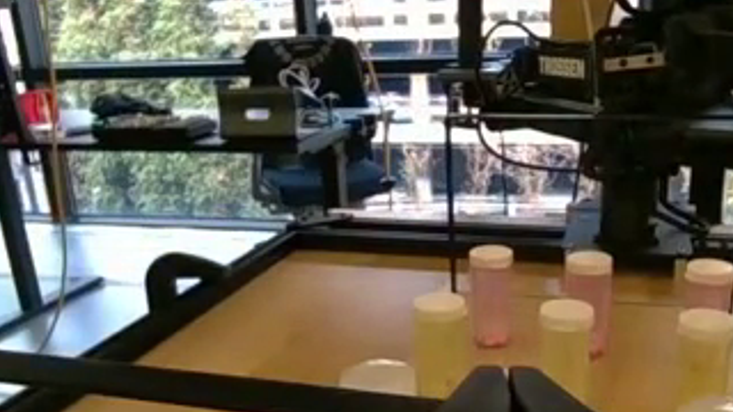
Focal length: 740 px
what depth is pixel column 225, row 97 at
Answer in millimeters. About 2273 millimeters.
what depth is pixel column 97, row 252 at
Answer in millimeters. About 3419 millimeters.
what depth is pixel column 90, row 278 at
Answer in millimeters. About 3151 millimeters.
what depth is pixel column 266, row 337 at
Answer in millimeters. About 615 millimeters.
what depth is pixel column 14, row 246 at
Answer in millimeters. About 2765 millimeters.
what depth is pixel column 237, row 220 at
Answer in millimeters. About 3526 millimeters.
